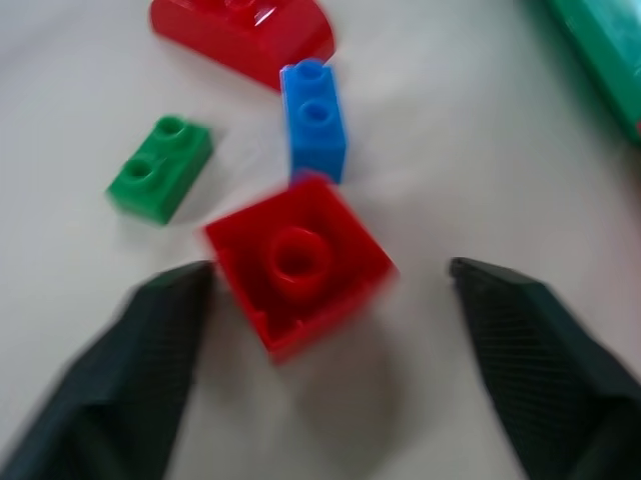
> If I poke the left side of the small green studded plastic brick at 154,180, as seen in the image, does it move closer to the red block at 256,37?
Options: no | yes
yes
> Suppose the picture is drawn on a screen starting at its top row. Which shows up first, the red block at 256,37 or the small green studded plastic brick at 154,180?
Options: the red block | the small green studded plastic brick
the red block
> Which side of the small green studded plastic brick at 154,180 do I nudge, left or right, so it ends up closer to the middle of the image?
Options: right | left
left
